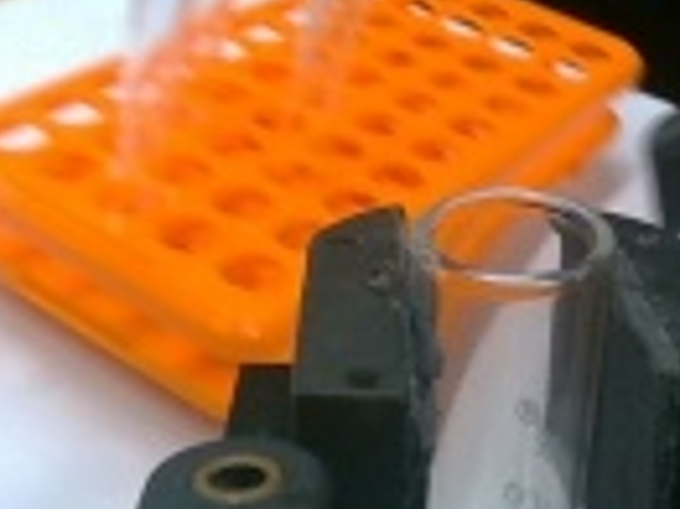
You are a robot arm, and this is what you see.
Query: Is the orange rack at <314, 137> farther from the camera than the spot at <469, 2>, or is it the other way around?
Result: the spot at <469, 2>
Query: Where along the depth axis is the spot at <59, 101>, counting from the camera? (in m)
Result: roughly 0.348m
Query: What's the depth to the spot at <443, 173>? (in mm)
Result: roughly 339mm
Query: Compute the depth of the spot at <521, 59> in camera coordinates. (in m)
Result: roughly 0.414m
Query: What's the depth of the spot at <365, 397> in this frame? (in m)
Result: roughly 0.079m
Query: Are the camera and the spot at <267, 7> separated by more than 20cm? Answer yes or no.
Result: yes
